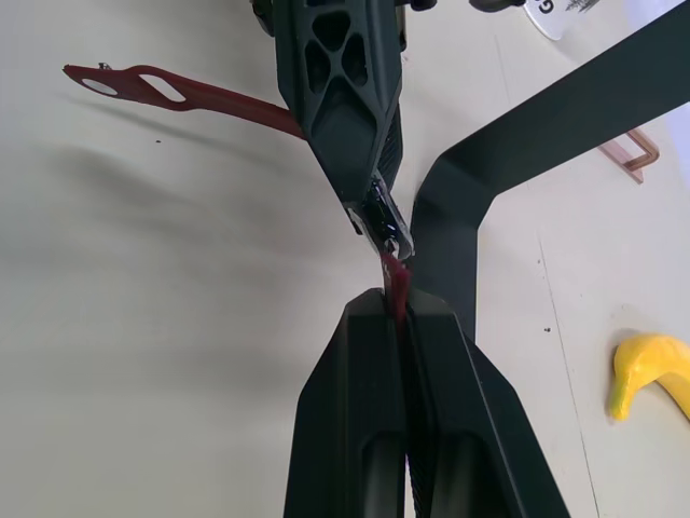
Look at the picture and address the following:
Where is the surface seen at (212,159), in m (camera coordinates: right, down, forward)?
(-0.057, -0.042, 0.184)

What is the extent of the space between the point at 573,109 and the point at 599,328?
7.44 inches

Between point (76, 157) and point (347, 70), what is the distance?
0.393ft

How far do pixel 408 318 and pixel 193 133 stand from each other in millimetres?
146

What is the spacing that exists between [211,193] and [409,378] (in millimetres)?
136

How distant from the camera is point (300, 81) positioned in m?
0.09

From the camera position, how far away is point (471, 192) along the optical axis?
0.27m

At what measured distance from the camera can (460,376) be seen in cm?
6.5

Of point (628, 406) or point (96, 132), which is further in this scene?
point (628, 406)

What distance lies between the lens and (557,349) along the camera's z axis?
0.29 meters

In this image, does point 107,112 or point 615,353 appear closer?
point 107,112

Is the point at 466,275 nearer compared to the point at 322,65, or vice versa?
the point at 322,65

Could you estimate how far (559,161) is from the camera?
250 millimetres

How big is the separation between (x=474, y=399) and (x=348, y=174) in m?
0.05

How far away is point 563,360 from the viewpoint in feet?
0.94

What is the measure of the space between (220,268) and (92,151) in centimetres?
6.4

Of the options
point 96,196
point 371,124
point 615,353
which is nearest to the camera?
point 371,124

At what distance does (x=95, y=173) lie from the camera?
157 mm

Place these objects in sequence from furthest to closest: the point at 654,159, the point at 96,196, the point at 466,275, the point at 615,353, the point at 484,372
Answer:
the point at 654,159 > the point at 615,353 > the point at 466,275 > the point at 96,196 > the point at 484,372

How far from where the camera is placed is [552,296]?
301 mm

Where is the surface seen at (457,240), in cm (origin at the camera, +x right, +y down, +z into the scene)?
(6.8, -0.9, 25.5)

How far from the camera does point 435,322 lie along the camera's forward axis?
7.4 cm

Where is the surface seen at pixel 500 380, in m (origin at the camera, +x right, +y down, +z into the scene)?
(0.025, 0.020, 0.067)
